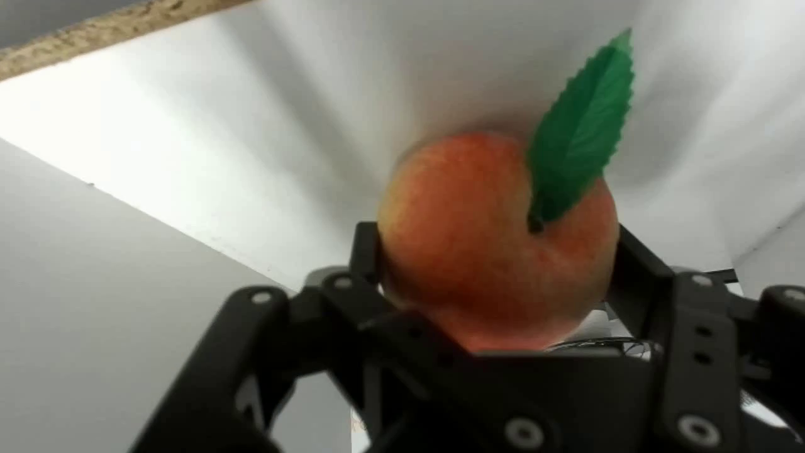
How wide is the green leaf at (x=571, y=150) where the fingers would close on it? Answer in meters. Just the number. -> 0.019
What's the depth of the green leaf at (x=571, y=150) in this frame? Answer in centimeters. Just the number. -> 11.4
